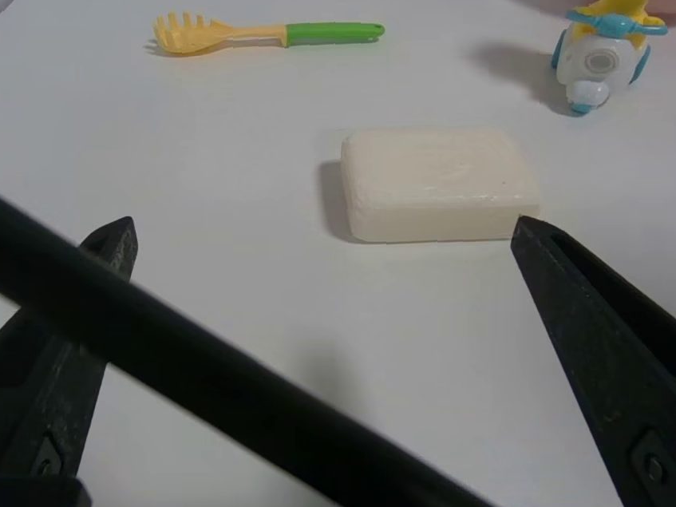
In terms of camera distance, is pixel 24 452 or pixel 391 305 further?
pixel 391 305

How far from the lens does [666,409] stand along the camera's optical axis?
0.259 feet

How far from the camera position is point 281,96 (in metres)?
0.338

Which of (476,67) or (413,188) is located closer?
(413,188)

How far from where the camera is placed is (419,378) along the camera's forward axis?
0.199m

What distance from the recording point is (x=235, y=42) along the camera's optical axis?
15.34 inches

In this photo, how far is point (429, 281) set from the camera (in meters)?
0.233

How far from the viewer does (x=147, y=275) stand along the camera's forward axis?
223 millimetres

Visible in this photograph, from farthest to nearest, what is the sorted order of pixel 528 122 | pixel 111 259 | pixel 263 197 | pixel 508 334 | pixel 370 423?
1. pixel 528 122
2. pixel 263 197
3. pixel 508 334
4. pixel 370 423
5. pixel 111 259

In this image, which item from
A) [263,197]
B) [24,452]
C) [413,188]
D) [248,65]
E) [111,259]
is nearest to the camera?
[24,452]

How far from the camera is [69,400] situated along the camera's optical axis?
0.253 feet

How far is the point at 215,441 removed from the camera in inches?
6.88

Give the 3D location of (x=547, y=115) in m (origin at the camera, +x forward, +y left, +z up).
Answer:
(0.338, -0.131, 0.087)

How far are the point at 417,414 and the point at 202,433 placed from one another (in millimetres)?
76

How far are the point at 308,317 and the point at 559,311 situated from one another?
12.1 cm

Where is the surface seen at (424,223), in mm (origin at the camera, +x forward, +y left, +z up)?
(239, -39, 14)

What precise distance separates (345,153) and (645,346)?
0.619 feet

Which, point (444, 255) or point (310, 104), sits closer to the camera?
point (444, 255)

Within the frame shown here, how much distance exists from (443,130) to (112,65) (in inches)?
9.73

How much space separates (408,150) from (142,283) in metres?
0.140

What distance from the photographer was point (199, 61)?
367 mm

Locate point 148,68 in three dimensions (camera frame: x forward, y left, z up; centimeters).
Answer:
(35.6, 13.7, 13.4)

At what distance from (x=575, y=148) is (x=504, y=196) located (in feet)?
0.343
